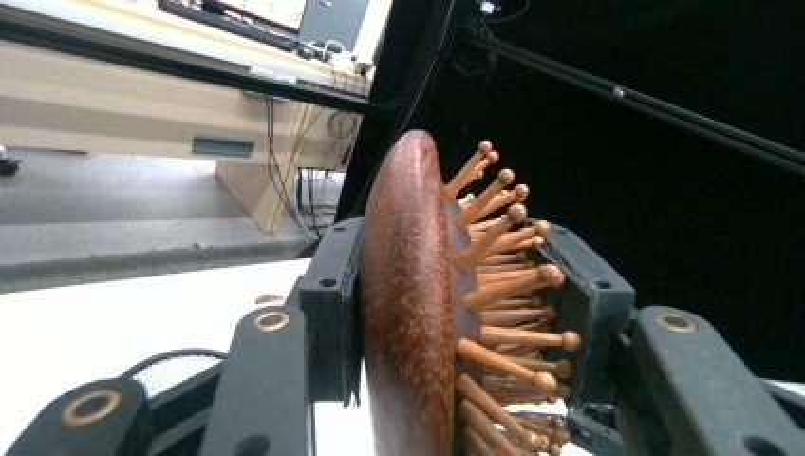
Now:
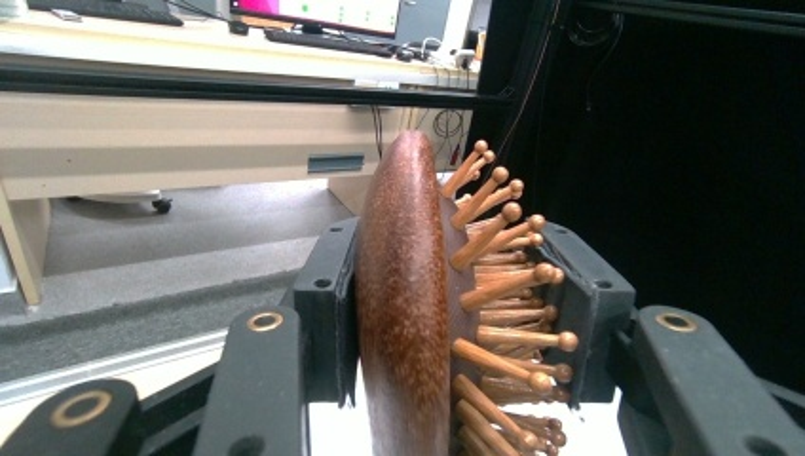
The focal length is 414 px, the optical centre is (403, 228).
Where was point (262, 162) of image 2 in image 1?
[141, 134]
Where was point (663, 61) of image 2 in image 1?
[522, 100]
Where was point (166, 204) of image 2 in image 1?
[12, 165]
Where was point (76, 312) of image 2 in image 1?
out of view
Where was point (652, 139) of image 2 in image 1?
[509, 163]
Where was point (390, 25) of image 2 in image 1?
[294, 21]
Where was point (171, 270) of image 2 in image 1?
[11, 238]
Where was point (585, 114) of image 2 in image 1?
[461, 135]
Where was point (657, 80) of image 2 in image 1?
[517, 115]
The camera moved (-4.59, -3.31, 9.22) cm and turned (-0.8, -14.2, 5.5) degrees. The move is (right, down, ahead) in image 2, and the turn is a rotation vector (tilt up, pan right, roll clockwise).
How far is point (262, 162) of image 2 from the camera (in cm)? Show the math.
In image 1: (141, 134)
Lens distortion: small
Without the rotation = (141, 134) rotated by (0.8, 14.2, -5.5) degrees = (260, 157)
Disparity in y = 157 - 162 = -5 px, too small to triangulate
Depth by eye ~ 132.8 cm
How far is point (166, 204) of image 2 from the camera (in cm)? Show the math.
In image 1: (12, 165)
Lens distortion: small
Without the rotation = (12, 165) rotated by (0.8, 14.2, -5.5) degrees = (168, 197)
Disparity in y = 197 - 204 = -7 px, too small to triangulate
Depth by eye ~ 165.2 cm
